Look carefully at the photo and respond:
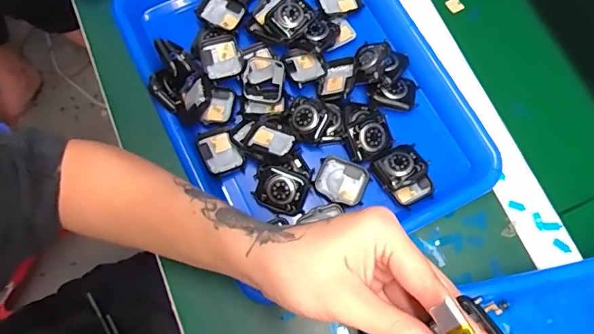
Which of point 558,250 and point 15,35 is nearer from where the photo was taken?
point 558,250

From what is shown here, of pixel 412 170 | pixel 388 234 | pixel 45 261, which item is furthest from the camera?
pixel 45 261

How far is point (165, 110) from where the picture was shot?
0.39 meters

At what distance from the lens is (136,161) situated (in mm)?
336

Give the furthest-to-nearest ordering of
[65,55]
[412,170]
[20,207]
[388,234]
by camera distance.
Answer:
1. [65,55]
2. [412,170]
3. [20,207]
4. [388,234]

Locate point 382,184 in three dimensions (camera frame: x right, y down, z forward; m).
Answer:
(0.074, 0.016, 0.377)

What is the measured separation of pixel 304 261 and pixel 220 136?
0.622 ft

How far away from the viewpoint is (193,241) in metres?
0.29

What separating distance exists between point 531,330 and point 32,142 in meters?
0.43

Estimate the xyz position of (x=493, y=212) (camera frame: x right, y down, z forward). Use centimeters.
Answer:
(17.7, 4.1, 39.0)

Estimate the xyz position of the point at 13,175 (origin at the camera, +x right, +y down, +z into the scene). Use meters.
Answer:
(-0.208, 0.006, 0.320)

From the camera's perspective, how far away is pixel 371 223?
0.805 ft

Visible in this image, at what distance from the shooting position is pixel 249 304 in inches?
14.41

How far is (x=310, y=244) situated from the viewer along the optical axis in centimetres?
25.0

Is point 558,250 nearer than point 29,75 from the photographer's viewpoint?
Yes

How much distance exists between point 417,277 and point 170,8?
363 mm

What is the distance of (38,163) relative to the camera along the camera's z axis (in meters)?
0.33

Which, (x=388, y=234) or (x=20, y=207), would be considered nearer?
(x=388, y=234)

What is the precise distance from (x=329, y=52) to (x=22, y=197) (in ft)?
0.95

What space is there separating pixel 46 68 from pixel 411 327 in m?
1.28

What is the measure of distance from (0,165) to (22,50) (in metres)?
1.13

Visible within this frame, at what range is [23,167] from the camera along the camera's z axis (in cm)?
32.4

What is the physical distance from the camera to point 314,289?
23.9cm
